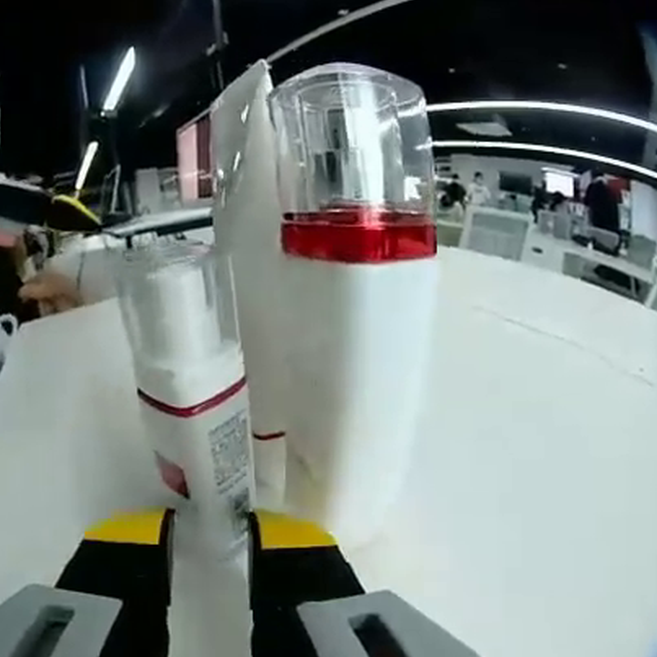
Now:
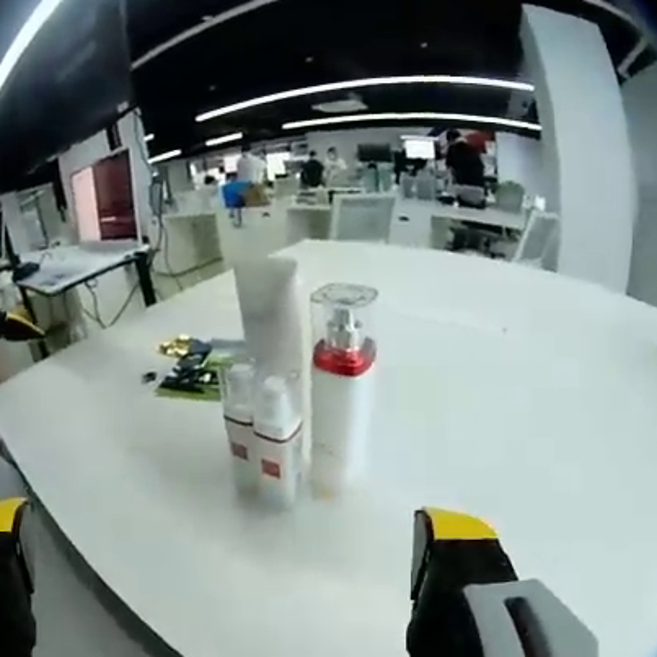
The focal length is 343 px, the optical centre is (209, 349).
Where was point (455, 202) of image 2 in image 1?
[589, 244]
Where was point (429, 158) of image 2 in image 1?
[568, 197]
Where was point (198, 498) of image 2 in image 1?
[113, 478]
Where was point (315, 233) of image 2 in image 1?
hidden
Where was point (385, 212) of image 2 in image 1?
[518, 239]
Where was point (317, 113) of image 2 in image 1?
[461, 133]
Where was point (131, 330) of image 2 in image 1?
hidden
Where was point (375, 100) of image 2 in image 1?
[518, 126]
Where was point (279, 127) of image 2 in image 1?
hidden
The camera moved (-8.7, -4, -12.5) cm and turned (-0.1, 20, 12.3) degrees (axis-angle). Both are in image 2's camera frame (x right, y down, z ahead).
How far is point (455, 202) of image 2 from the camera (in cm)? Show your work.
Same point in image 1: (589, 244)
Lens distortion: too large to triangulate
Estimated depth ~ 225.0 cm
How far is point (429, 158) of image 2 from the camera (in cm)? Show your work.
Same point in image 1: (568, 197)
Lens distortion: too large to triangulate
Estimated depth ~ 363.8 cm
